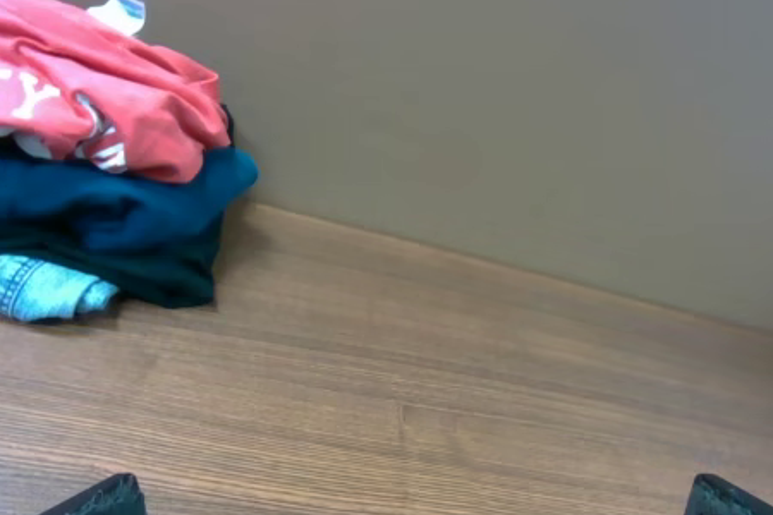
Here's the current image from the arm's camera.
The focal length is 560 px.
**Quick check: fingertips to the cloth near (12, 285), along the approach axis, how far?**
23.4 cm

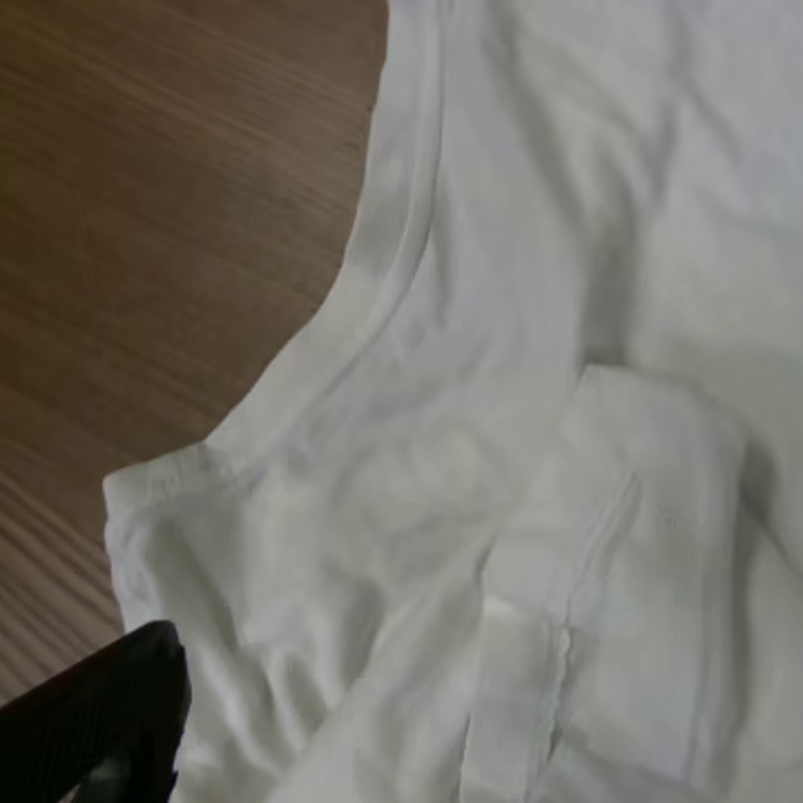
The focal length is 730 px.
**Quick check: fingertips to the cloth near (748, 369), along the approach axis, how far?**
10.6 cm

